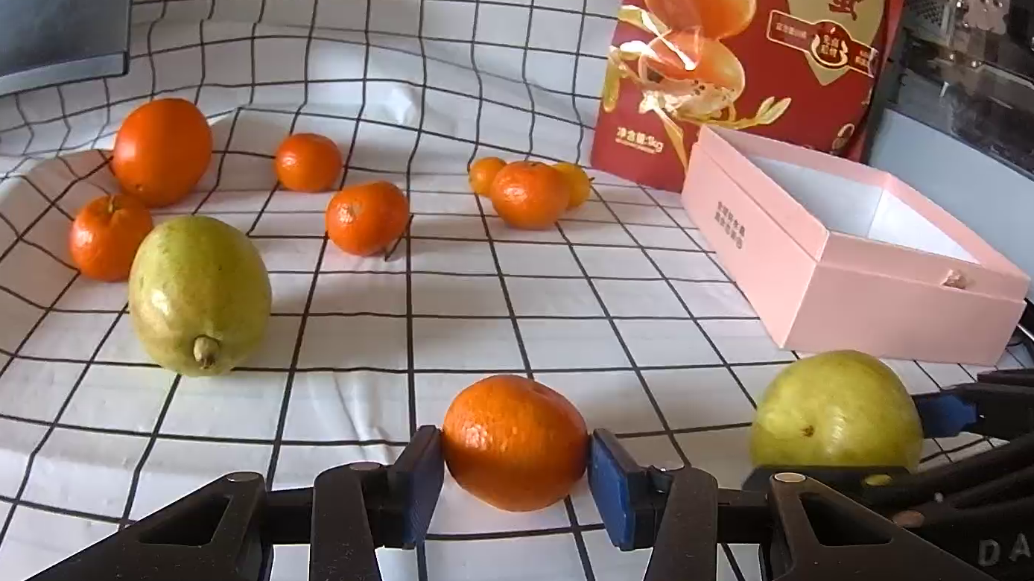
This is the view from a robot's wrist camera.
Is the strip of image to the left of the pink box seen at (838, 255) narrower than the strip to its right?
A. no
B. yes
A
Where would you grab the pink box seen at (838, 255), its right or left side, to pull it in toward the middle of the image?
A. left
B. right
A
